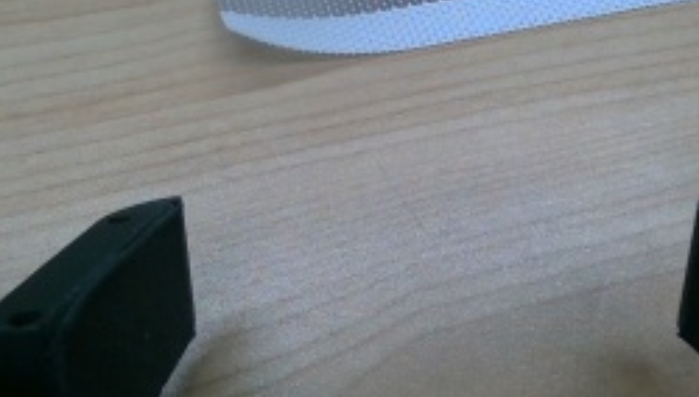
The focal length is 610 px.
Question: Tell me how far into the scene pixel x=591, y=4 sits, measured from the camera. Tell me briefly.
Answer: Its depth is about 15.2 cm.

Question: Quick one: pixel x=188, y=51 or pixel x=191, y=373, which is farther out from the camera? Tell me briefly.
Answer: Probably pixel x=188, y=51.

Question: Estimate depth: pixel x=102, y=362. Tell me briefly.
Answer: Maybe 7.1 cm.

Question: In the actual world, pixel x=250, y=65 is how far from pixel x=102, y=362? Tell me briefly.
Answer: Around 8.8 cm.

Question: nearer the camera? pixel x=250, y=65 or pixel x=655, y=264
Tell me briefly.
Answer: It's pixel x=655, y=264.

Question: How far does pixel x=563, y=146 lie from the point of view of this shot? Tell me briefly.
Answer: Roughly 13.1 cm.

